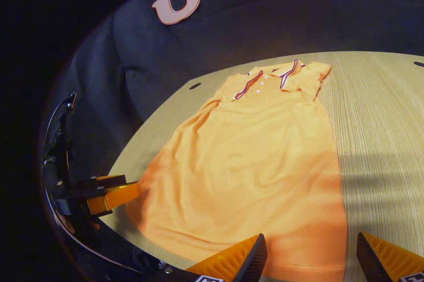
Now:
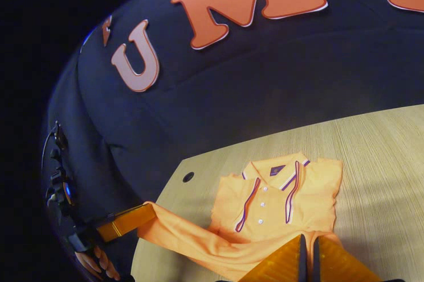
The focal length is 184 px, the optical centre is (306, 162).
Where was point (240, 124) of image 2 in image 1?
[252, 47]
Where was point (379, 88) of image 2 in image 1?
[369, 34]
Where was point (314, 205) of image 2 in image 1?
[305, 79]
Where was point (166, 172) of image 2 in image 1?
[172, 89]
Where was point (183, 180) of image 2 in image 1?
[190, 88]
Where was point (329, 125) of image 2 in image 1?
[325, 54]
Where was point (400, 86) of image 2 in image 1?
[387, 35]
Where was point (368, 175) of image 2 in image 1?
[349, 73]
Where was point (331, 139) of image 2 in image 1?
[324, 60]
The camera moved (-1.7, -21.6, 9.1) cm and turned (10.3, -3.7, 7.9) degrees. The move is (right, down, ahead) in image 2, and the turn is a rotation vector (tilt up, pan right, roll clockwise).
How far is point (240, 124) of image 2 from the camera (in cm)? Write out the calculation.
Same point in image 1: (252, 47)
Lens distortion: too large to triangulate
Depth ≈ 53.6 cm
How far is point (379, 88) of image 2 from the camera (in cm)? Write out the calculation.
Same point in image 1: (369, 34)
Lens distortion: too large to triangulate
Depth ≈ 44.9 cm
